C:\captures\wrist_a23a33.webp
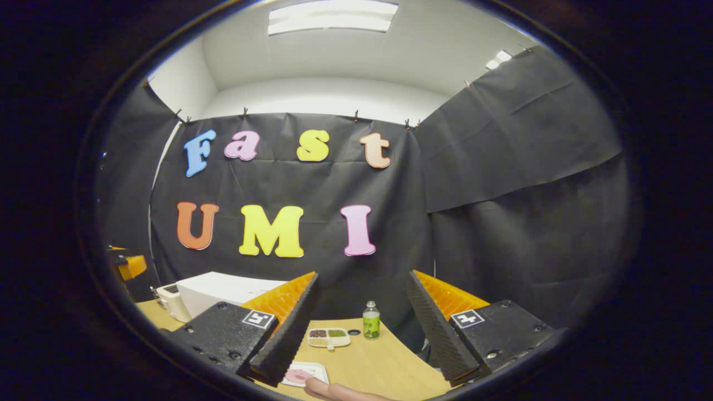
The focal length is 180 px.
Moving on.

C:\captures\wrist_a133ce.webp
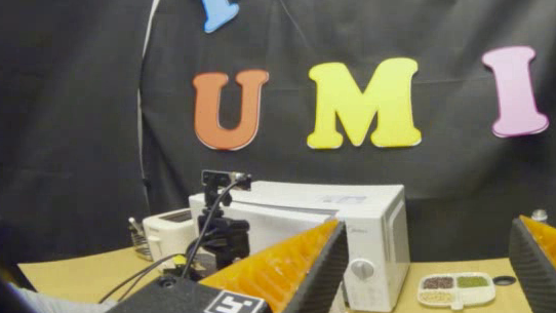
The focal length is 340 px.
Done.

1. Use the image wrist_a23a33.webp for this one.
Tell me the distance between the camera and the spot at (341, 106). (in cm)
118.4 centimeters
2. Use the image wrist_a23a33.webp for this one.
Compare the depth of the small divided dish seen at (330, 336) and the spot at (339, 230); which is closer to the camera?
The small divided dish seen at (330, 336)
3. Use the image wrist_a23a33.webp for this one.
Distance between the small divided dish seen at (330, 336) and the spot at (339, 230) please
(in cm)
61.7 centimeters
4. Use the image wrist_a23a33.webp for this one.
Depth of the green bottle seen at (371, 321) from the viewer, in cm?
51.8 centimeters
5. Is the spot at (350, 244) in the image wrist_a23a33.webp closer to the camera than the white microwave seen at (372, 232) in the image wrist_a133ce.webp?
No
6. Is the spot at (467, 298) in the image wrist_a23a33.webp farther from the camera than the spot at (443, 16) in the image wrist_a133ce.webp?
No
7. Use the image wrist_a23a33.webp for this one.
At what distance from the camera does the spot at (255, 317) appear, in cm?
6.3 centimeters
